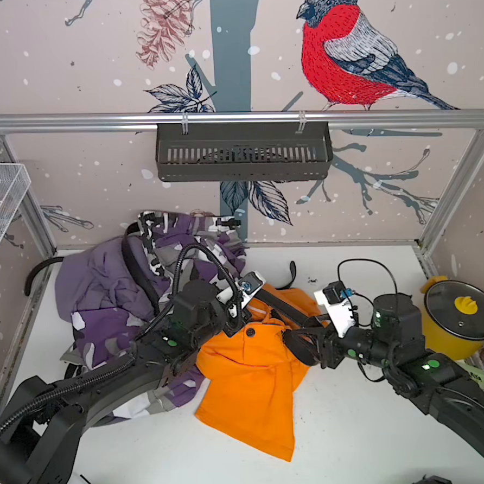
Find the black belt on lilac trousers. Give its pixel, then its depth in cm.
(29, 278), 116.3 cm
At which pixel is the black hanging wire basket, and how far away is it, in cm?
(186, 152), 95.8 cm
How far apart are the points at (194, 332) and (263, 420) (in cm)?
35.0
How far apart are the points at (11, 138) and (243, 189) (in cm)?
62.3
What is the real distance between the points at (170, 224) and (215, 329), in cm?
51.5
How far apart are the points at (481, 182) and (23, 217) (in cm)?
125.0
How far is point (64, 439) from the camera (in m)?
0.43
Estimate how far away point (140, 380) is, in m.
0.57
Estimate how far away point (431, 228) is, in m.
1.21
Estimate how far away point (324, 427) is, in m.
0.88
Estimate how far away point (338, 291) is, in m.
0.66
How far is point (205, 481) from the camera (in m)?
0.81
